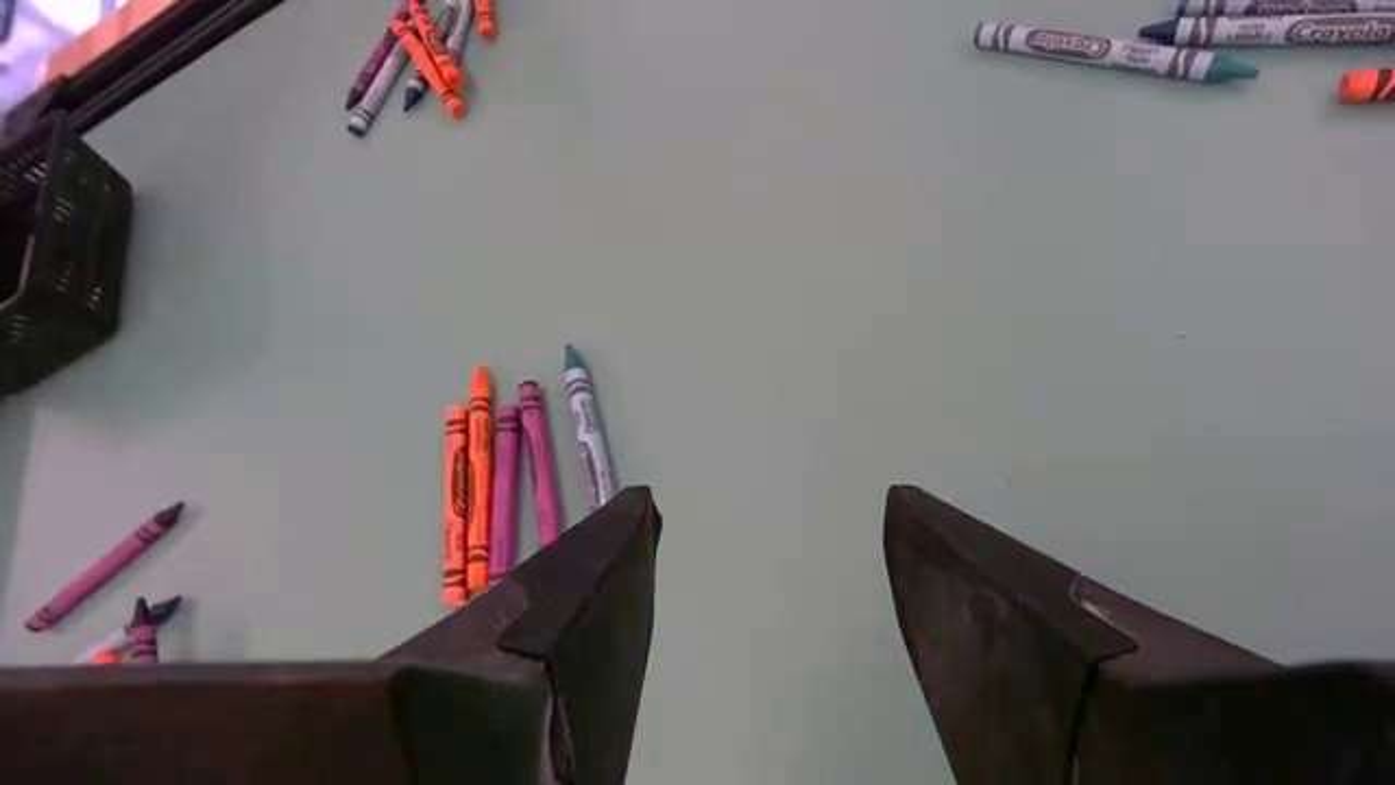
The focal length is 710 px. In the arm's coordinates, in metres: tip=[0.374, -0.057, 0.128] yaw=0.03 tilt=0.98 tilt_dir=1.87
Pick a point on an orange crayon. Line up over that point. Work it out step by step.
Orange crayon: pixel (1363, 83)
Spot straight below the gripper: (894, 672)
Offset right in the picture ≈ 0.168 m
Offset up in the picture ≈ 0.151 m
Picture right, in the arm's axes = (cos(yaw), sin(yaw)) = (cos(0.03), sin(0.03)) = (1.000, 0.030)
Picture up, in the arm's axes = (-sin(yaw), cos(yaw)) = (-0.030, 1.000)
Move = offset right × picture right + offset up × picture up = 0.168 × (1.000, 0.030) + 0.151 × (-0.030, 1.000) = (0.163, 0.156) m
New position = tip + move = (0.374, -0.057) + (0.163, 0.156) = (0.537, 0.099) m
Distance to move = √(0.163² + 0.156²) = 0.226 m
Lined up already (within 0.02 m)? 0.226 ≥ 0.02, so no
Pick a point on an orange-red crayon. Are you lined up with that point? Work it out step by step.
Orange-red crayon: pixel (458, 465)
Spot straight below the gripper: (894, 672)
Offset right in the picture ≈ -0.153 m
Offset up in the picture ≈ 0.086 m
Picture right, in the arm's axes = (cos(yaw), sin(yaw)) = (cos(0.03), sin(0.03)) = (1.000, 0.030)
Picture up, in the arm's axes = (-sin(yaw), cos(yaw)) = (-0.030, 1.000)
Move = offset right × picture right + offset up × picture up = -0.153 × (1.000, 0.030) + 0.086 × (-0.030, 1.000) = (-0.156, 0.081) m
New position = tip + move = (0.374, -0.057) + (-0.156, 0.081) = (0.218, 0.024) m
Distance to move = √((-0.156)² + 0.081²) = 0.176 m
Lined up (within 0.02 m)? 0.176 ≥ 0.02, so no
